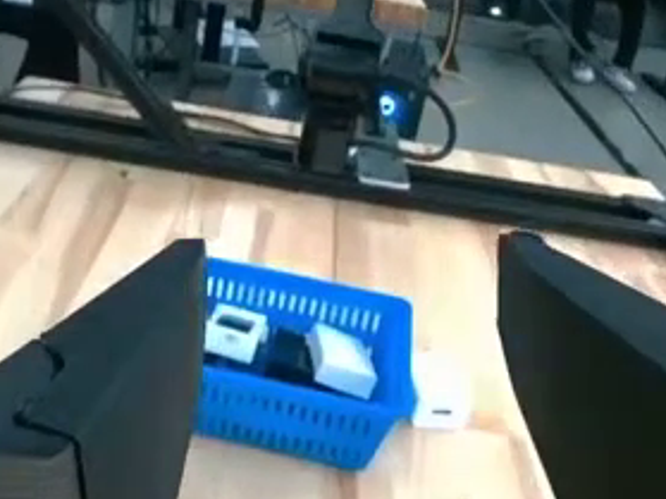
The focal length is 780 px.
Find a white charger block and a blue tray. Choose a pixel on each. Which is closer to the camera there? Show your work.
White charger block: at (337, 354), depth ≈ 46.6 cm
Blue tray: at (316, 426), depth ≈ 42.1 cm
Comparison: 42.1 < 46.6
Closer to the camera: blue tray
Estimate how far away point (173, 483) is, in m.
0.087
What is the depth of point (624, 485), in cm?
7.4
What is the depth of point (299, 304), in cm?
51.3
